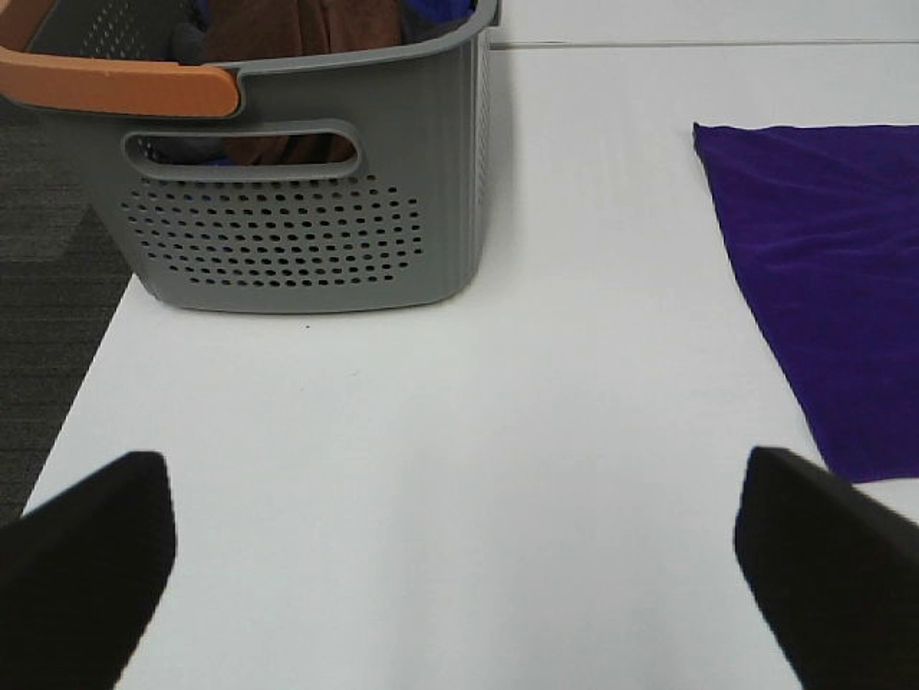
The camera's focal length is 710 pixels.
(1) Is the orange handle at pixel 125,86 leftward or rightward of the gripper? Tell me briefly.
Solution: Relative to my fingers, the orange handle at pixel 125,86 is on my left.
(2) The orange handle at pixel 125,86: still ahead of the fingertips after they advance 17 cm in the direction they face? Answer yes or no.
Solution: Yes.
